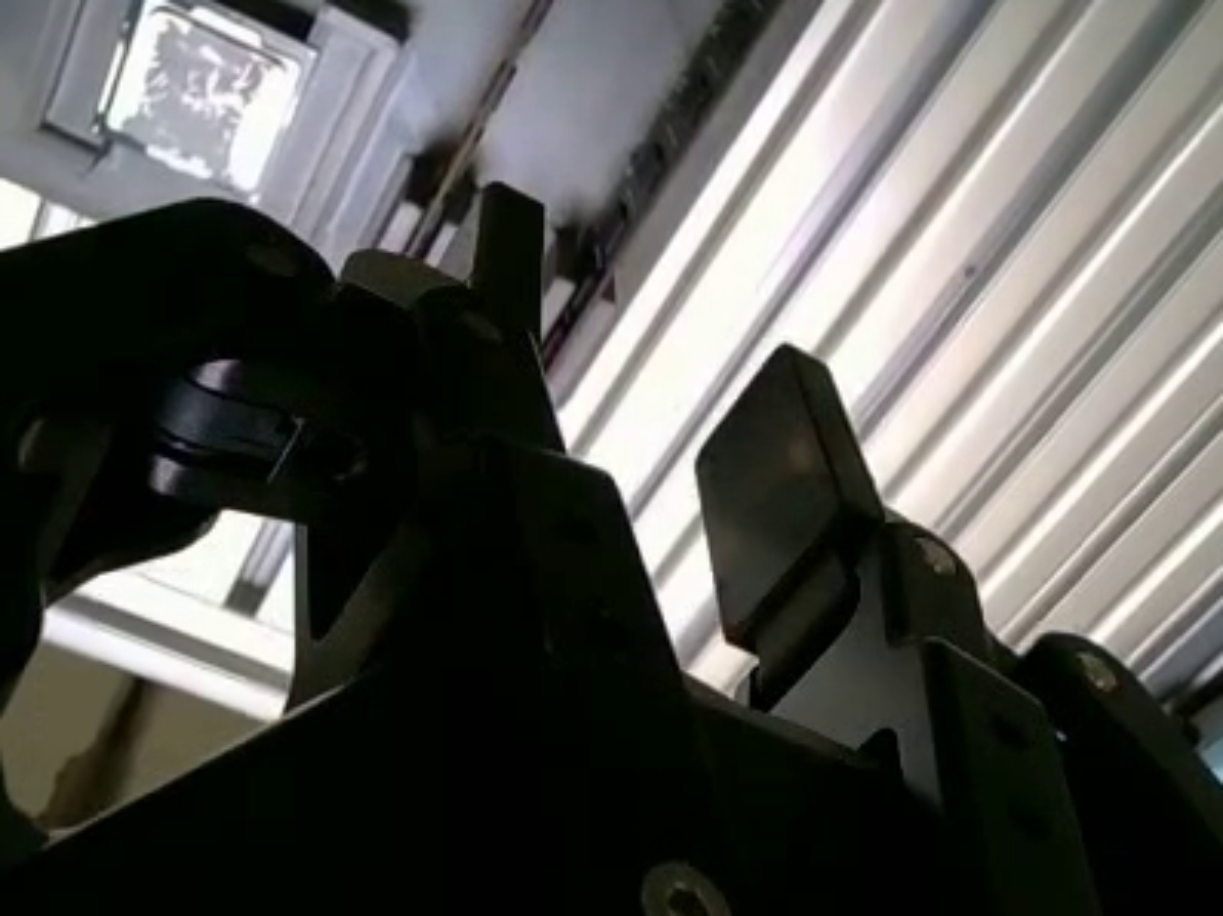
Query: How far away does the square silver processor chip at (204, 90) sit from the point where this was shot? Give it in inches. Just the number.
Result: 9.7
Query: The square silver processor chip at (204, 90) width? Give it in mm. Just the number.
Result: 35
